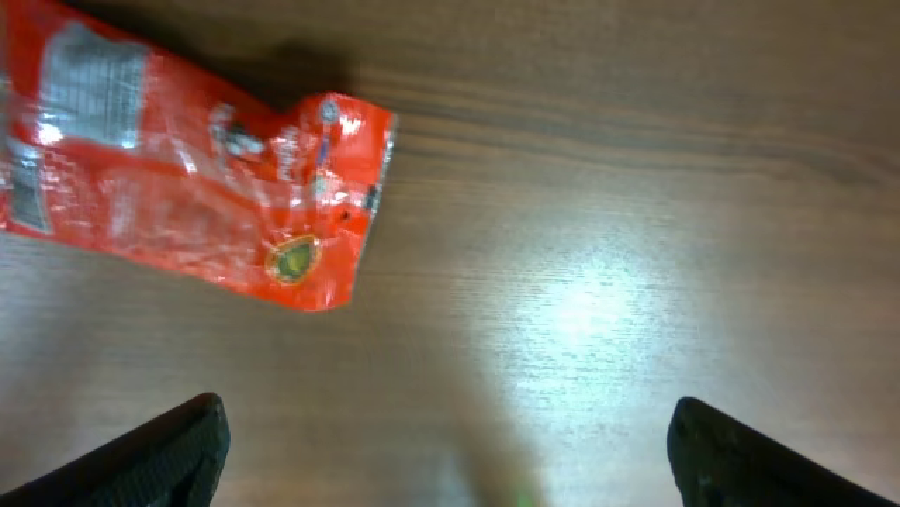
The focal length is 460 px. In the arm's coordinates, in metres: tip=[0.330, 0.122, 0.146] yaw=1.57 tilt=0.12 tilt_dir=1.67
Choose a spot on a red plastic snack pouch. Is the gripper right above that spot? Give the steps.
Red plastic snack pouch: at (161, 175)
Spot straight below the gripper: (413, 198)
Error right in the image: about -0.106 m
Error up in the image: about 0.023 m
Image right, in the arm's axes = (cos(yaw), sin(yaw)) = (cos(1.57), sin(1.57)) = (0.001, 1.000)
Image up, in the arm's axes = (-sin(yaw), cos(yaw)) = (-1.000, 0.001)
Move = error right * image right + error up * image up = -0.106 * (0.001, 1.000) + 0.023 * (-1.000, 0.001) = (-0.023, -0.106) m
New position = tip + move = (0.330, 0.122) + (-0.023, -0.106) = (0.307, 0.016) m
Length of the move = sqrt((-0.023)^2 + (-0.106)^2) = 0.108 m
Lined up (within 0.02 m)? 0.108 >= 0.02, so no
